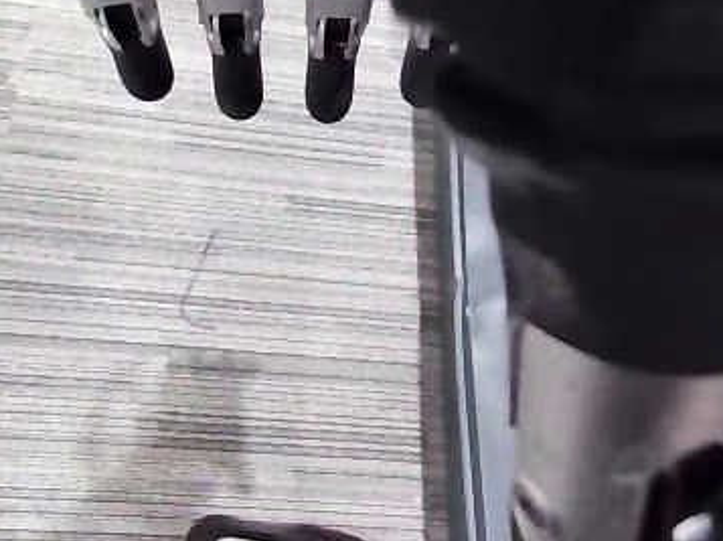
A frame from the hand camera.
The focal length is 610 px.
What's nearer the camera in this picture, point (458,313) or point (211,252)? Reply in plain English. Point (458,313), by the look of it.
What's the depth of point (179,177) in this frame? In centimetres, please. Reply in plain English. Close to 64.2 cm.
Estimate the distance between the camera and point (517,410). In centimetres, please. Reply in plain English. 9.9 cm from the camera.
i need the depth for point (570,321)
In centimetres, please. Reply in plain English. The camera is 8.2 cm from point (570,321).
Point (175,469) is how far from the camera? In centimetres, please. Reply in plain English. Point (175,469) sits about 55.2 cm away.
Range to point (304,458)? In centimetres, please. Reply in plain English. Around 57.7 cm.
Can you estimate how far point (179,177) is from point (517,410)? In centimetres, please. Reply in plain English. That's roughly 59.8 cm.
